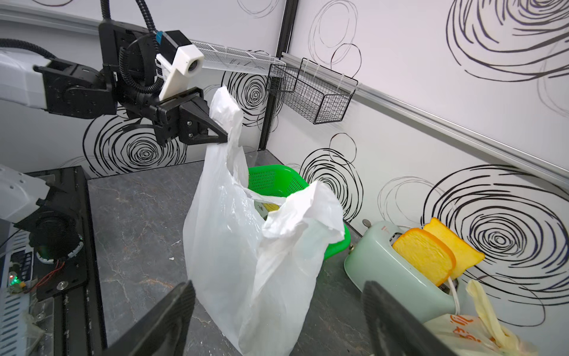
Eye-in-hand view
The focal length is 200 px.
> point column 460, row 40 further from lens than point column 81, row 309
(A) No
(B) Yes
B
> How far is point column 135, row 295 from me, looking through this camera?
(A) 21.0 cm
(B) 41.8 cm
B
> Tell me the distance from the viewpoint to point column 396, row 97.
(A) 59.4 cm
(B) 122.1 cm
A
